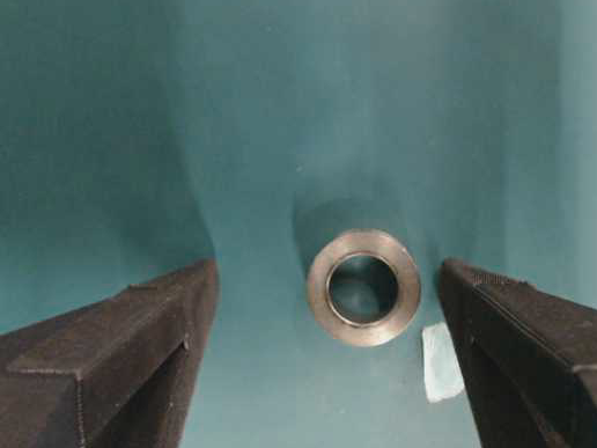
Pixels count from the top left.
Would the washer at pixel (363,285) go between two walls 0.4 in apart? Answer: No
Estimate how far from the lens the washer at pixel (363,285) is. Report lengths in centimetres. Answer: 16.8
